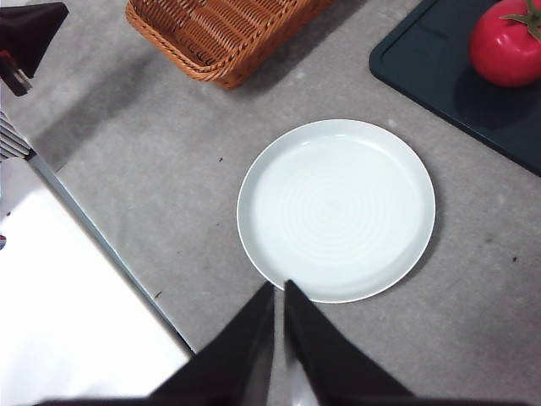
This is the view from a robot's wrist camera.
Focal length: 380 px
Q1. Say the depth of point (151,13). [cm] Format: JSON
A1. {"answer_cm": 48.4}

Q2. Does the gap between the lens and the empty plate @ (337,209) exceed 80 cm? Format: JSON
A2. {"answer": false}

Q3. is the tray @ (439,76) behind the tomato @ (508,46) depth-wise
Format: JSON
A3. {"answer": true}

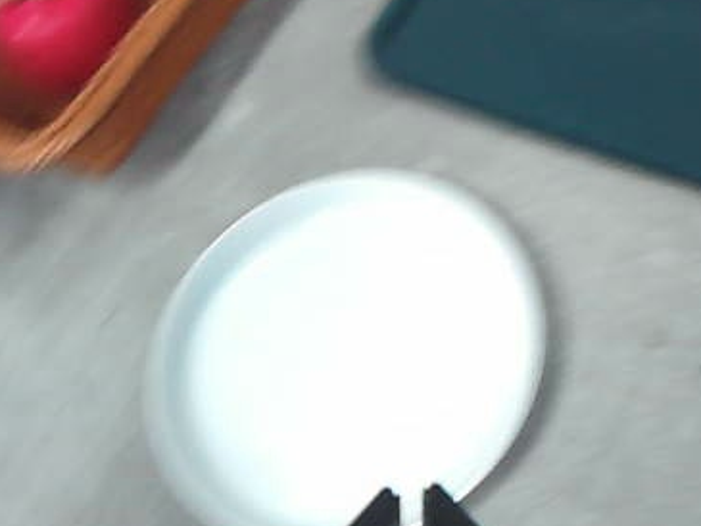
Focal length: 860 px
Q4. Say the depth of the tomato @ (62,10). [cm] Format: JSON
A4. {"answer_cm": 49.8}

Q5. Does the gap between the lens and point (123,398) exceed 33 cm? Format: JSON
A5. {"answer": true}

Q6. is point (185,35) behind the white plate @ (356,356) depth-wise
Format: JSON
A6. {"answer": true}

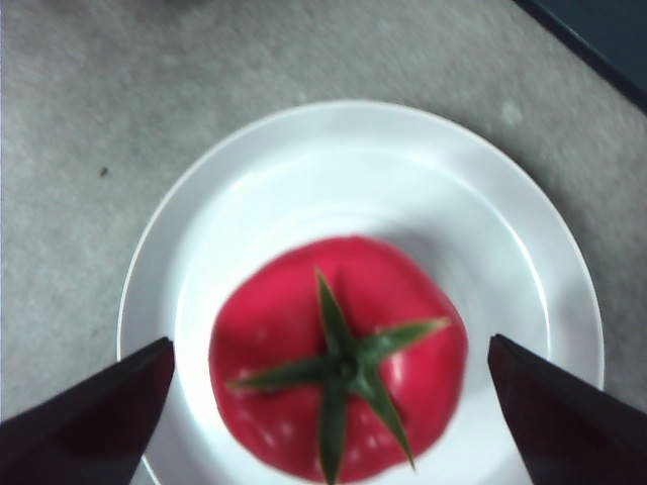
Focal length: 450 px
Q7. Say the depth of point (606,407). [cm] Format: JSON
A7. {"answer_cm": 8.3}

Q8. Does the gap between the lens and the tomato @ (339,399) exceed 20 cm? Format: JSON
A8. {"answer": false}

Q9. is point (388,95) behind point (331,289) depth-wise
Format: JSON
A9. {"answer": true}

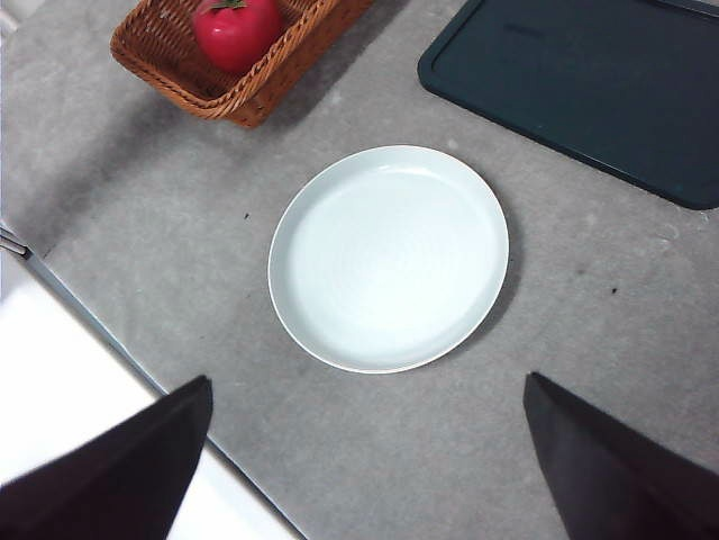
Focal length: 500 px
Q10. Say the depth of point (616,206). [cm] Format: JSON
A10. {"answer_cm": 36.3}

Q11. Does the gap between the lens and the plate @ (388,257) exceed 20 cm? Format: JSON
A11. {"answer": true}

Q12. is point (152,20) behind point (646,36) depth-wise
Format: JSON
A12. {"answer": true}

